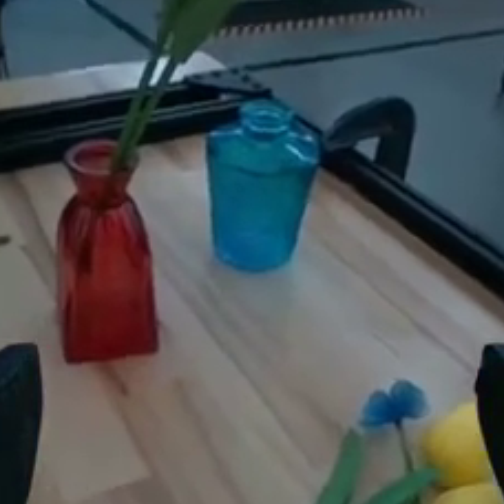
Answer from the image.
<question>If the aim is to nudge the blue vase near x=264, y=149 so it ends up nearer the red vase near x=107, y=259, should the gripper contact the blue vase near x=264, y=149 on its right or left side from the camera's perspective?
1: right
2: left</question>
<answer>1</answer>
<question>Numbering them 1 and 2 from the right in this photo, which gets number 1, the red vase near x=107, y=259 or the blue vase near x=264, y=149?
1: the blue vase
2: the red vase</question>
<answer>1</answer>
